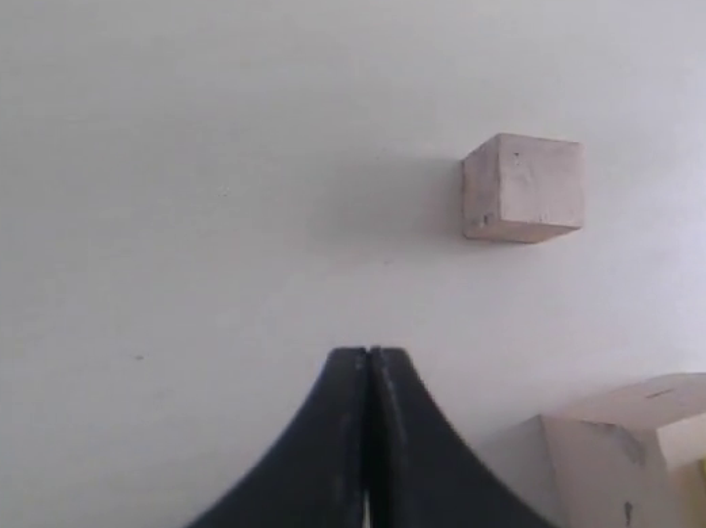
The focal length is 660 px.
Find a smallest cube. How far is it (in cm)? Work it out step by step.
Location: (522, 182)
Endpoints: (464, 188), (583, 188)
Apparent span = 583 - 464 = 119 px
Real span ~ 5.3 cm
Depth = focal length * real span / apparent span = 660 * 5.3 / 119 = 29.4 cm
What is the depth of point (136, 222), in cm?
27.6
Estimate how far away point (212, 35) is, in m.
0.303
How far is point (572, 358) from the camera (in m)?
0.312
